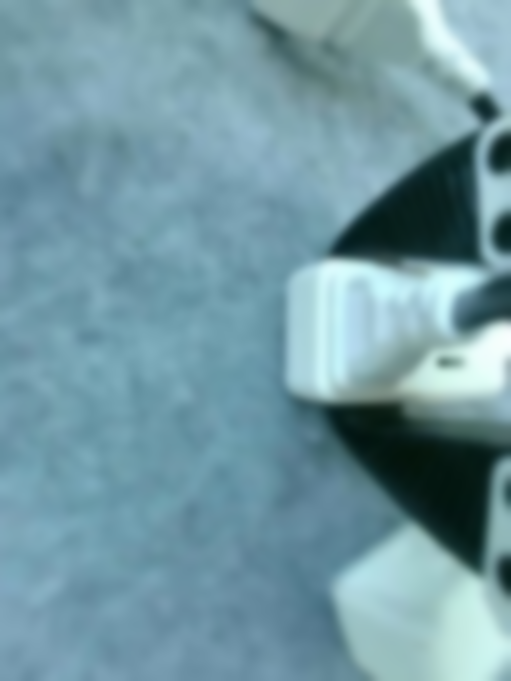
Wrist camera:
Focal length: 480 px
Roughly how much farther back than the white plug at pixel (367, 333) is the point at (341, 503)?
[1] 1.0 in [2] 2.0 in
[1]
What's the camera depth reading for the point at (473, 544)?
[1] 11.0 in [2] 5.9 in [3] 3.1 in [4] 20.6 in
[3]
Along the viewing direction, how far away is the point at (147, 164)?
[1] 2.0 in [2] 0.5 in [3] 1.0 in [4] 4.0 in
[4]
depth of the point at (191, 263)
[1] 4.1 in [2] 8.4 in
[1]
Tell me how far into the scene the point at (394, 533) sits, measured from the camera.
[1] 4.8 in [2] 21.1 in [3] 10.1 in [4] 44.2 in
[1]
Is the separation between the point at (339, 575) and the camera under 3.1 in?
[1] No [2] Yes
[1]
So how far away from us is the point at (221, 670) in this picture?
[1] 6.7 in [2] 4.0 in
[2]
